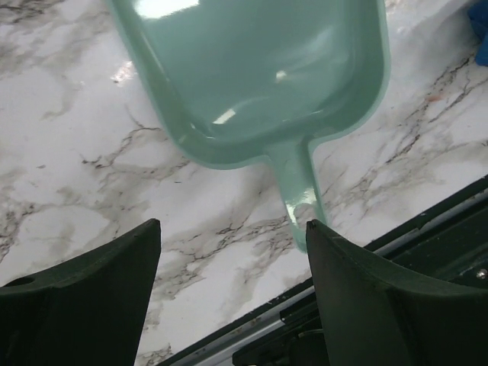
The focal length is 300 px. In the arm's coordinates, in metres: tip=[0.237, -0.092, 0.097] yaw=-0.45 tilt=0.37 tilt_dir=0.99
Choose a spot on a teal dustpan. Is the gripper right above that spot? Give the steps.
Teal dustpan: at (252, 80)
Going straight down, the gripper lands at: (232, 166)
Error right in the picture ≈ 0.015 m
Error up in the picture ≈ 0.055 m
Picture right, in the arm's axes = (cos(yaw), sin(yaw)) = (cos(-0.45), sin(-0.45)) = (0.900, -0.435)
Picture up, in the arm's axes = (-sin(yaw), cos(yaw)) = (0.435, 0.900)
Move = error right * picture right + error up * picture up = 0.015 * (0.900, -0.435) + 0.055 * (0.435, 0.900) = (0.037, 0.043) m
Target = tip + move = (0.237, -0.092) + (0.037, 0.043) = (0.274, -0.049) m
Distance to move = sqrt(0.037^2 + 0.043^2) = 0.057 m
Lined up (within 0.02 m)? 0.057 >= 0.02, so no
